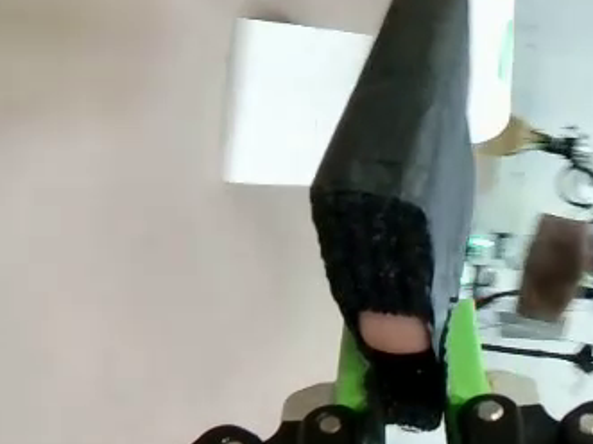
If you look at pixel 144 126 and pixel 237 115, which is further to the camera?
pixel 237 115

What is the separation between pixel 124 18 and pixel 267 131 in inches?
5.52

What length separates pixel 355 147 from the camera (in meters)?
0.112

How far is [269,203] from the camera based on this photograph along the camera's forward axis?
47.6 centimetres

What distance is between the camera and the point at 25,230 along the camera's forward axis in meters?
0.257

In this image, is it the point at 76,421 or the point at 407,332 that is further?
the point at 76,421

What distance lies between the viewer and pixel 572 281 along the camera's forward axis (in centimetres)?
85.8

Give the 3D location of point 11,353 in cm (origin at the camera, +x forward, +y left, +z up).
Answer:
(25.7, 12.3, -5.6)

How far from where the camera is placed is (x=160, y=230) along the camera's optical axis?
0.350m

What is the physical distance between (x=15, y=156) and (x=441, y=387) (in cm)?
19.2

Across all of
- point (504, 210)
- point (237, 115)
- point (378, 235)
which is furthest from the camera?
point (504, 210)

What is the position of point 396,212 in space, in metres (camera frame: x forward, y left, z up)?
(0.105, -0.016, 0.002)

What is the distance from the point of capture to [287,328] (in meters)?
0.548

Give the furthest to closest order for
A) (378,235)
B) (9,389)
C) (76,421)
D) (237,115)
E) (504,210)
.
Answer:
(504,210)
(237,115)
(76,421)
(9,389)
(378,235)

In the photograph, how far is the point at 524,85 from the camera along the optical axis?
3778 millimetres

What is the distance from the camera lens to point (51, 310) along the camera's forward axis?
0.278 m

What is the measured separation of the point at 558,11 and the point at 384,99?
4.060 metres

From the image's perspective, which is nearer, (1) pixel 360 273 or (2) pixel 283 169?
(1) pixel 360 273

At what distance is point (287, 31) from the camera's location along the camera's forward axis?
395 millimetres

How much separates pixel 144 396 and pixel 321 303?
285mm

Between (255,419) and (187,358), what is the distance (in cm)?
13.9

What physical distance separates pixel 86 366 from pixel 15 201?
0.320 ft

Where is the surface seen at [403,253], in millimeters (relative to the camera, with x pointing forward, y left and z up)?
(111, -19, -6)
